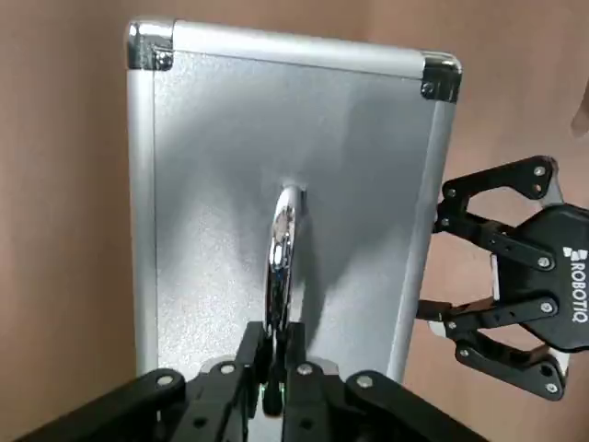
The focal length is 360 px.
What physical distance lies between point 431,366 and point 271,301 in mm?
343

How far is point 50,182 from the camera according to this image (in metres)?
0.30

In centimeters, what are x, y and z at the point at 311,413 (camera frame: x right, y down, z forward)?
(0.4, 4.3, 8.1)

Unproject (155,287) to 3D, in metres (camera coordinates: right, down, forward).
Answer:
(-0.068, 0.030, 0.173)

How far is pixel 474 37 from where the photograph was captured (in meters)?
0.32

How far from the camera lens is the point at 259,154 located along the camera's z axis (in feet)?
0.52

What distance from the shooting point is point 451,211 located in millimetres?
225

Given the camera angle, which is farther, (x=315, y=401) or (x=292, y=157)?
(x=292, y=157)

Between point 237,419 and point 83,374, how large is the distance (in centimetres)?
33.6

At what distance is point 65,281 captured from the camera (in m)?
0.33

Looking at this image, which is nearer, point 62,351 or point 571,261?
point 571,261

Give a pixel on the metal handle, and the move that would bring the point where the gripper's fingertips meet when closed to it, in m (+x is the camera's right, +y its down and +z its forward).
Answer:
(280, 249), offset (0.002, -0.042, -0.023)

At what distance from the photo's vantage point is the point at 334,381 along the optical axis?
106mm

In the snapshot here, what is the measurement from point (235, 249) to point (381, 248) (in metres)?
0.07

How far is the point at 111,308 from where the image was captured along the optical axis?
0.34m

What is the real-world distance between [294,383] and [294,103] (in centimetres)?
10.9

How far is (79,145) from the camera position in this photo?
300 millimetres

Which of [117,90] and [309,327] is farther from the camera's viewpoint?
[117,90]
